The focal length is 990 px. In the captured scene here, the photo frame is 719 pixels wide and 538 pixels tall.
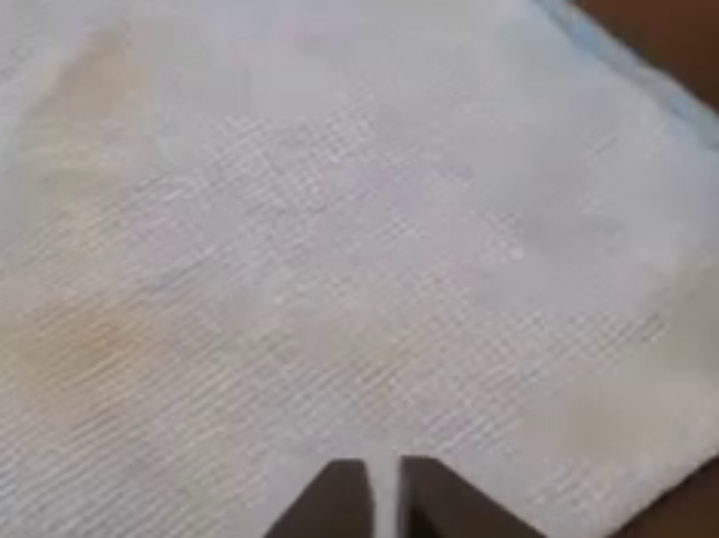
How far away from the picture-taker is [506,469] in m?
0.134

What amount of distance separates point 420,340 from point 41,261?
6.0 cm

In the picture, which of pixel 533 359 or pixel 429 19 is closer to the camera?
pixel 533 359

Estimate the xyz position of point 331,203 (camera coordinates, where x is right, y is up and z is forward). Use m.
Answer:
(-0.005, 0.010, 0.158)

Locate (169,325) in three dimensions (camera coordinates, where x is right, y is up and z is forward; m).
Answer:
(-0.029, -0.009, 0.148)

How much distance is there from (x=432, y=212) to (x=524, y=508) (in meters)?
0.049

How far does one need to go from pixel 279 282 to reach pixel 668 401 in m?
0.058

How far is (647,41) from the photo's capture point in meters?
0.178

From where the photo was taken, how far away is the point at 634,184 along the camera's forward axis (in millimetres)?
160

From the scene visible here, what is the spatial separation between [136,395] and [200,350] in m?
0.012

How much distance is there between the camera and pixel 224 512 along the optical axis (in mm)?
132

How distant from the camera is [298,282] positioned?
0.151 m

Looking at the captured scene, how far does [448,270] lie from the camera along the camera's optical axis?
15.1 cm

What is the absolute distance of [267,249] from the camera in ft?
0.507

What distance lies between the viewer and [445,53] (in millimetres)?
173

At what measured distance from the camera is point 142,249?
0.154 meters

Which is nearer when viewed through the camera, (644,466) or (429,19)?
(644,466)

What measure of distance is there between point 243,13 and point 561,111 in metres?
0.058

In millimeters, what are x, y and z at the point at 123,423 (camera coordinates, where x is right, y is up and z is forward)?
(-34, -22, 140)
